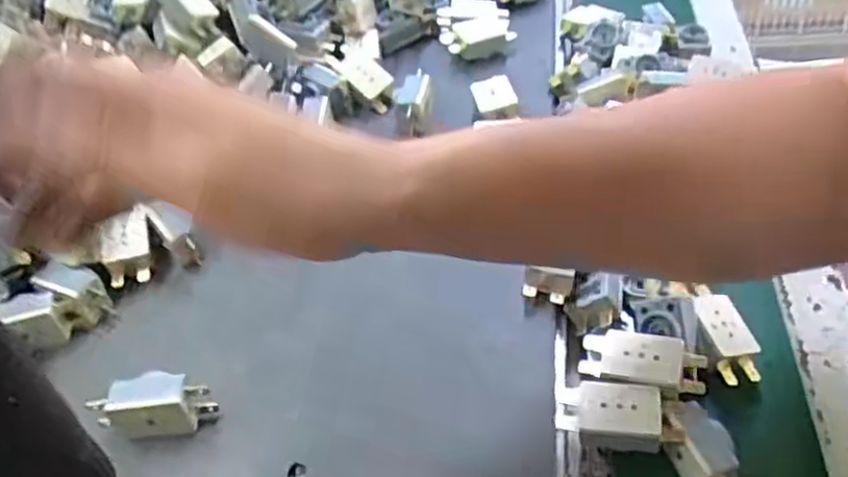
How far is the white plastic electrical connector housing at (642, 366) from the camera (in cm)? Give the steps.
Edges: (581, 344), (706, 366)
Real size ≈ 6.3 cm
Size in pixels = sqrt((706 - 581)^2 + (366 - 344)^2) = 127 px
Focal length ≈ 720 px
Depth = focal length * real size / size in pixels = 720 * 6.3 / 127 = 35.7 cm
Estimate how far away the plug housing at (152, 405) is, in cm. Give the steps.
Edges: (84, 405), (210, 395)
Real size ≈ 6.3 cm
Size in pixels = sqrt((210 - 84)^2 + (405 - 395)^2) = 126 px
Depth = focal length * real size / size in pixels = 720 * 6.3 / 126 = 36.0 cm
